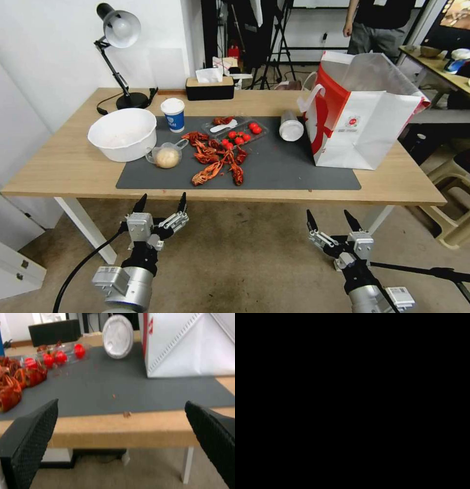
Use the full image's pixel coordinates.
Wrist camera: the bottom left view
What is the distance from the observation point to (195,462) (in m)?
1.19

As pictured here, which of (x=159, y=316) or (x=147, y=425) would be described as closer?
(x=147, y=425)

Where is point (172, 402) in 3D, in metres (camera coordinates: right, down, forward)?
(0.086, 0.002, 0.243)

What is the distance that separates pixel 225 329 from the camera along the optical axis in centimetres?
27.3

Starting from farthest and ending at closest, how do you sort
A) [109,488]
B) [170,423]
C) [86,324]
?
[86,324] > [109,488] > [170,423]

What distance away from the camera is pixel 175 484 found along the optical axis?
1.06 meters

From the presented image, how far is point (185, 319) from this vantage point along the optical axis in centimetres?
27.4

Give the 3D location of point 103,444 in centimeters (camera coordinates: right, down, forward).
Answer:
(-2.0, 4.6, 21.1)

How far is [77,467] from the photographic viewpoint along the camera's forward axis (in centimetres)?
118.2

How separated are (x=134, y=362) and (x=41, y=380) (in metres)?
0.24

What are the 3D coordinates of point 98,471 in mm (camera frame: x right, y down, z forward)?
(-149, 404, 1151)

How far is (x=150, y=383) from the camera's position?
30.1 cm

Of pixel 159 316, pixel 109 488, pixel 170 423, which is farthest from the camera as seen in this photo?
pixel 109 488

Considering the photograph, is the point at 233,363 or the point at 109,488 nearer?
the point at 233,363

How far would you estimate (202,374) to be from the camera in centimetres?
30.0

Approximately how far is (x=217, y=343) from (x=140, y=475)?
96.9 centimetres

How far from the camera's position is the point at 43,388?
336mm

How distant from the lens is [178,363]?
299 millimetres

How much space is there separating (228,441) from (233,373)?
0.872 ft

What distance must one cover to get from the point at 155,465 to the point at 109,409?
104.8cm

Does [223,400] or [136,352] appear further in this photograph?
[136,352]

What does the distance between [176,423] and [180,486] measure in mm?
1011

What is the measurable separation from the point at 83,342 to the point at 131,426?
22.59 inches
